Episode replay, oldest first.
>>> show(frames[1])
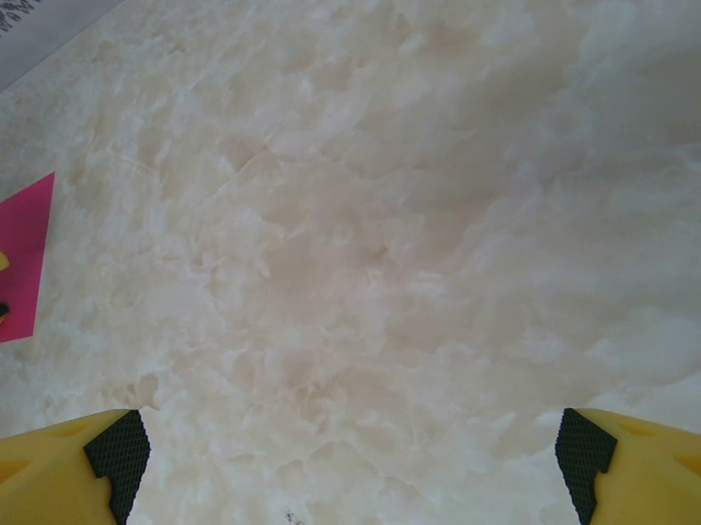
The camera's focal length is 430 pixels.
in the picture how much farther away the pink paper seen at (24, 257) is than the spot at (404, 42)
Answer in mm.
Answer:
229
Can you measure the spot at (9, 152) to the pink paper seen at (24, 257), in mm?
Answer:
198
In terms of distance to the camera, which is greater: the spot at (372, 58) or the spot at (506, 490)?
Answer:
spot at (372, 58)
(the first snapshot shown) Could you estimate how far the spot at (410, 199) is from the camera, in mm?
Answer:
239
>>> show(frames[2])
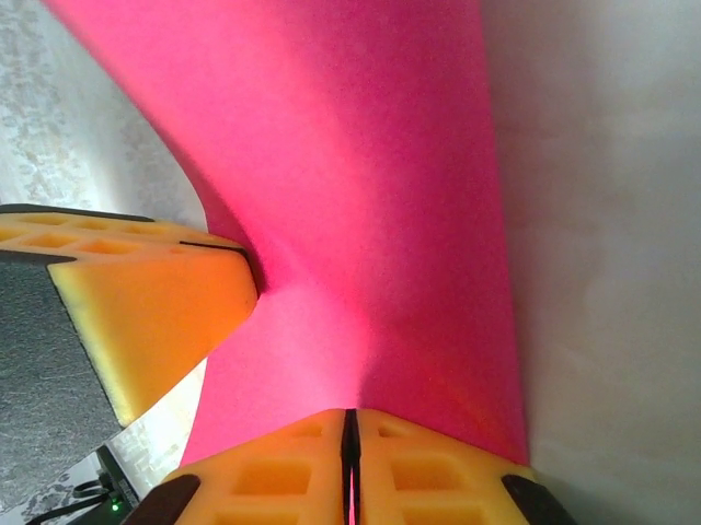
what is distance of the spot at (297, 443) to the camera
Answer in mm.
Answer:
73
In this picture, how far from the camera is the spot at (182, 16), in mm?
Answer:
96
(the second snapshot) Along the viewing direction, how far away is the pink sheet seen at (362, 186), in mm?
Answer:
75
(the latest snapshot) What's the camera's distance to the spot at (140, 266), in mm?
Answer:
85
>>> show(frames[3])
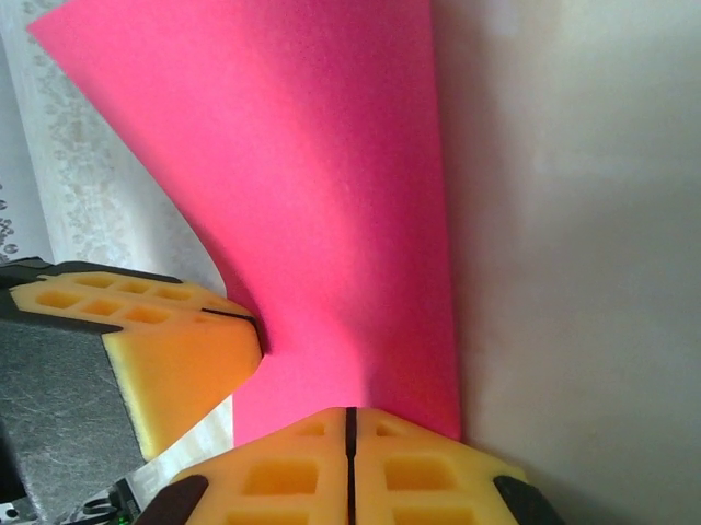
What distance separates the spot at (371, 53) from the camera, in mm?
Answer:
66
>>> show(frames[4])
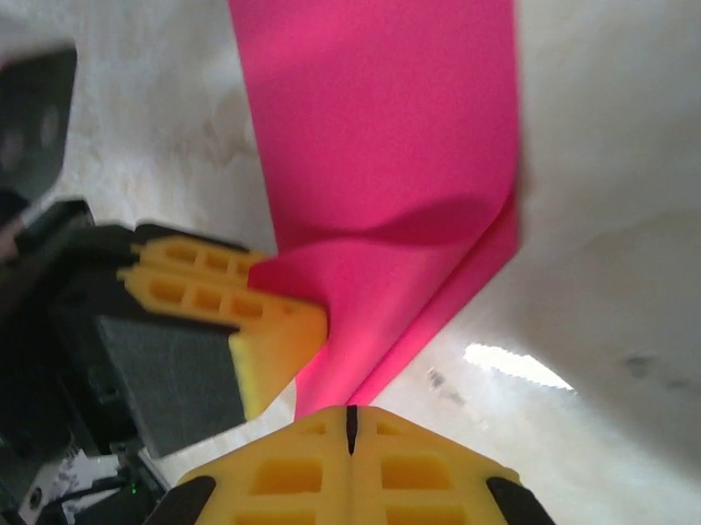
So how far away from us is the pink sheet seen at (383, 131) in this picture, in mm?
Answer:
116
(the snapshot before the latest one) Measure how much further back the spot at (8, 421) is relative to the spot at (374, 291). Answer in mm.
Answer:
21
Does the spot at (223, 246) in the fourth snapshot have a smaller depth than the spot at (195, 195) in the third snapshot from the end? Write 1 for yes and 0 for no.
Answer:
0
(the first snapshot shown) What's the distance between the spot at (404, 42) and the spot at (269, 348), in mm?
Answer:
207
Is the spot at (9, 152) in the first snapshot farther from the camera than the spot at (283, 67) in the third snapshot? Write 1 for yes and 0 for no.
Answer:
1
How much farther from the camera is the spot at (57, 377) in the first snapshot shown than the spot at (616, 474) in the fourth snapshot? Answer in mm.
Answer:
309
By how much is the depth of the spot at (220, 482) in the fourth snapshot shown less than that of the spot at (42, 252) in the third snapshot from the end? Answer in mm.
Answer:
21
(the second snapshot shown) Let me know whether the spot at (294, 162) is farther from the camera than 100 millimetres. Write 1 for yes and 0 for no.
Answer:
0
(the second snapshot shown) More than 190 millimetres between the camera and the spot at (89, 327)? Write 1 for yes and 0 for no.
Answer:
0
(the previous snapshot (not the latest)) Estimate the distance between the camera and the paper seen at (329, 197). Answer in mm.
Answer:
83
